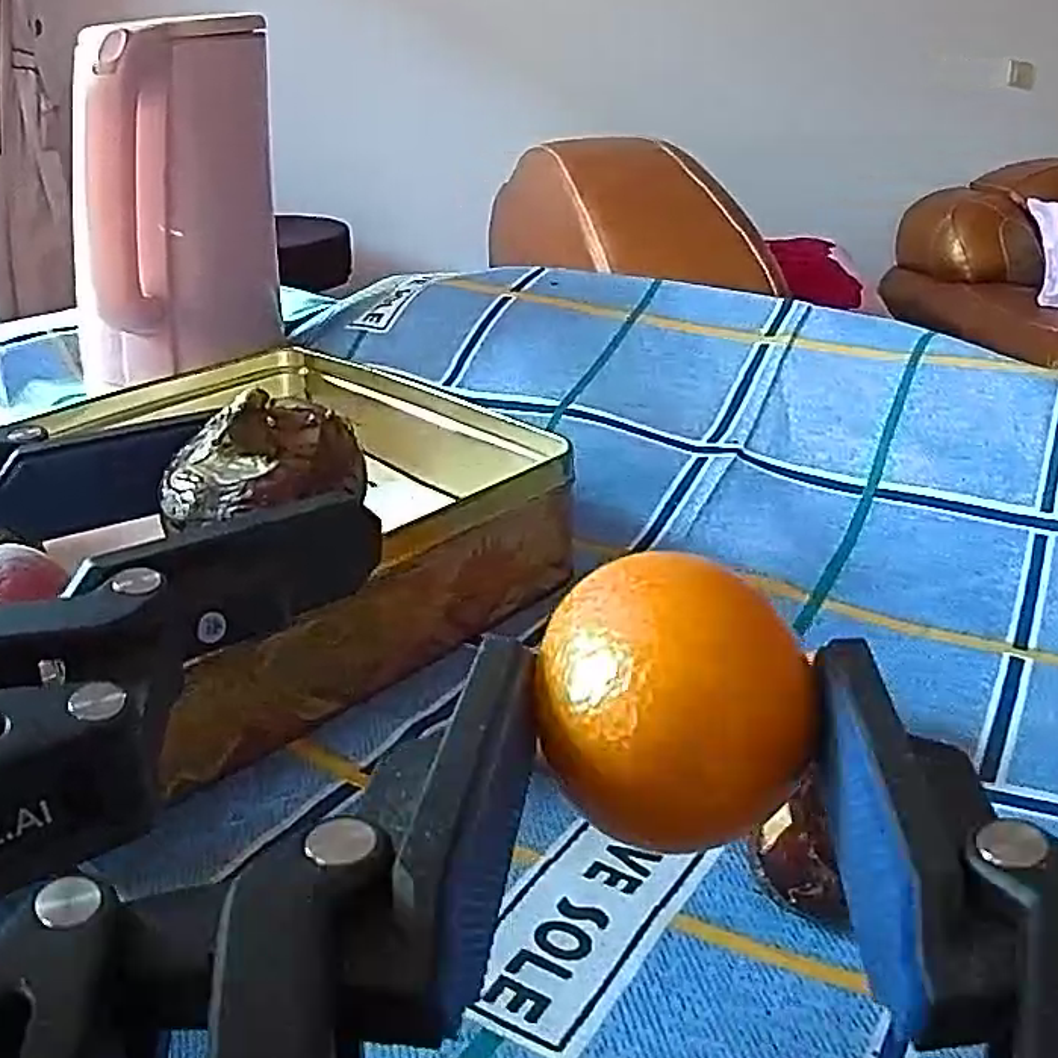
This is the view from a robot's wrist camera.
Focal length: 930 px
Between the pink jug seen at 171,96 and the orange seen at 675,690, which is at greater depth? pink jug
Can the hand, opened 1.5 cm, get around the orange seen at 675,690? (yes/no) no
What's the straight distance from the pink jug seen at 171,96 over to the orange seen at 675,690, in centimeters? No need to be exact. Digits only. 47
